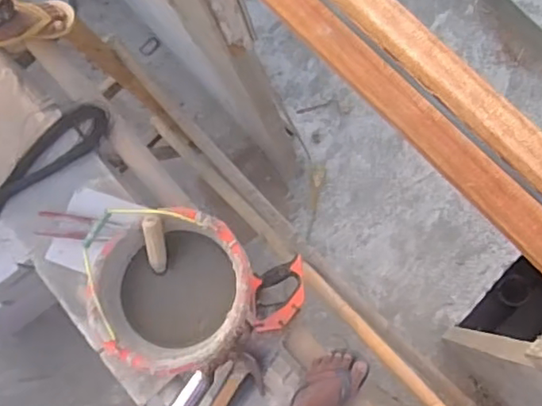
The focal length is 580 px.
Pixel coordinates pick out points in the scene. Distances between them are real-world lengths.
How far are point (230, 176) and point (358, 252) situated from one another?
104.9 cm

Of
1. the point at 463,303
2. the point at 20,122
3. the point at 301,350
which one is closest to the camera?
the point at 301,350

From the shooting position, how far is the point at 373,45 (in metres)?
0.650

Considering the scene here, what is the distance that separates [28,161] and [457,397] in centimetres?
152.5

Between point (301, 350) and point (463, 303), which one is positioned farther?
point (463, 303)

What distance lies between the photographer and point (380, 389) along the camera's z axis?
253.5 centimetres

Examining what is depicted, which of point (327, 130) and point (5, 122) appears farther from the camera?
point (327, 130)

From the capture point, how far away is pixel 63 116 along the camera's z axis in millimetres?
1415

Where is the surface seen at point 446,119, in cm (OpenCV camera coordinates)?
(19.5, -9.3, 62.7)

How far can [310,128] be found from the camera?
2.814m

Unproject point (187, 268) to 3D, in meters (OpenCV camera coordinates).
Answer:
(-0.157, 0.125, 1.211)

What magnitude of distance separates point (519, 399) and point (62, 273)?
5.596ft

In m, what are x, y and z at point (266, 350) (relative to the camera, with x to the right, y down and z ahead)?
(-0.004, 0.303, 1.265)

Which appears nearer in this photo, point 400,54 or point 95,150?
point 400,54

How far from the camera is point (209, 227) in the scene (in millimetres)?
1133

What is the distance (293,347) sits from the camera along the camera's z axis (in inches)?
50.80

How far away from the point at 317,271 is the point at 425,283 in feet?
3.319

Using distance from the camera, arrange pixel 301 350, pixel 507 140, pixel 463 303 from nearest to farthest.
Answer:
pixel 507 140, pixel 301 350, pixel 463 303

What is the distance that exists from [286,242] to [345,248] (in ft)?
2.882

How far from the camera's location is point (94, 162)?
4.590ft

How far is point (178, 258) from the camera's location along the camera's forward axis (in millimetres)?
1209

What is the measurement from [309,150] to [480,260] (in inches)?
37.30

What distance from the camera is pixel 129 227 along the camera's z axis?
3.877ft
